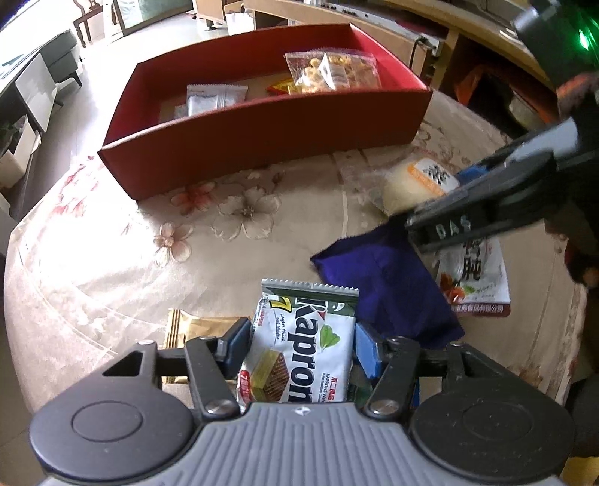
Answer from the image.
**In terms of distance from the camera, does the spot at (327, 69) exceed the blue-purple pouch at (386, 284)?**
Yes.

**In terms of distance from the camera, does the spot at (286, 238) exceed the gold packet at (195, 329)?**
Yes.

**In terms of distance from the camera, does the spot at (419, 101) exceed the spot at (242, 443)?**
Yes.

